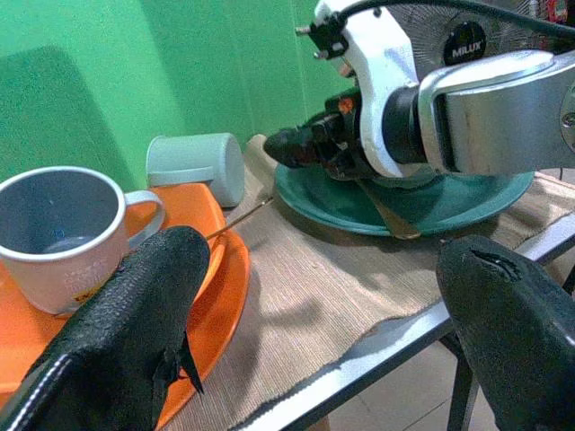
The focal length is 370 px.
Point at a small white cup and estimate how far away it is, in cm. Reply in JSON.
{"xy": [208, 159], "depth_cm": 33.6}
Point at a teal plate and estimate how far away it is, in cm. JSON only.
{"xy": [454, 201], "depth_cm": 31.0}
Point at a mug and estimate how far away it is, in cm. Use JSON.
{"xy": [65, 241], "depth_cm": 28.1}
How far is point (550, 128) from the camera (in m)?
0.156
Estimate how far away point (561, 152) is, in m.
0.157
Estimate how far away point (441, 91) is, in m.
0.179
